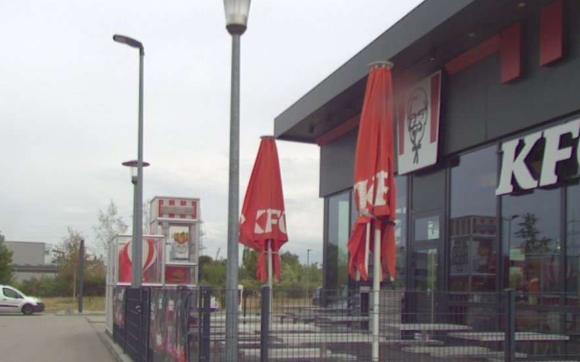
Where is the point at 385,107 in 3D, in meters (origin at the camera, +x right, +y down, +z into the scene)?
(1.22, -0.91, 8.93)

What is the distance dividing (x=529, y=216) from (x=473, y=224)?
724 inches

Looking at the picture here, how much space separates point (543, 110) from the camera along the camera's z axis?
11.8 meters

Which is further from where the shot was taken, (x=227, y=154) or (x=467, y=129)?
(x=467, y=129)

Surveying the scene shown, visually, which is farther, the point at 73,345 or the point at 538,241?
the point at 538,241

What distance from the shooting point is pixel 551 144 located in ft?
37.4

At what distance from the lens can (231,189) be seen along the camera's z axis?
595 centimetres

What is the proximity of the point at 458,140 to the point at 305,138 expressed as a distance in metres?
8.00

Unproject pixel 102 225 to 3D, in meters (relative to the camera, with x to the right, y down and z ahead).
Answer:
(-17.33, 3.98, 59.50)

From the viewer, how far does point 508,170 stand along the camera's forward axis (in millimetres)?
12400

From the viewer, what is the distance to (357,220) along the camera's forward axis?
8.73 metres

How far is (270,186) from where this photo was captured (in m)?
12.9

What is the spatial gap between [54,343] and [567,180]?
12.2 m

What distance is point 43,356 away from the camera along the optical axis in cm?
1291

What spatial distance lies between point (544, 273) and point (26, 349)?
1446cm

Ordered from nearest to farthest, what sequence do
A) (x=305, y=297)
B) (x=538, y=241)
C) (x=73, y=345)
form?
(x=73, y=345) < (x=538, y=241) < (x=305, y=297)

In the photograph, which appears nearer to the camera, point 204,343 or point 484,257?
point 204,343

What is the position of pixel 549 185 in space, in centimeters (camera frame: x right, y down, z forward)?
(435, 12, 1168)

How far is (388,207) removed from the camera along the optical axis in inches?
338

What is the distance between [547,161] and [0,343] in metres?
13.4

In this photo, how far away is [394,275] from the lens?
8544 millimetres

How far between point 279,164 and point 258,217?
3.73 feet

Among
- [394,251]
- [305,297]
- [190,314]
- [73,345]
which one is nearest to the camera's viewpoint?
[190,314]
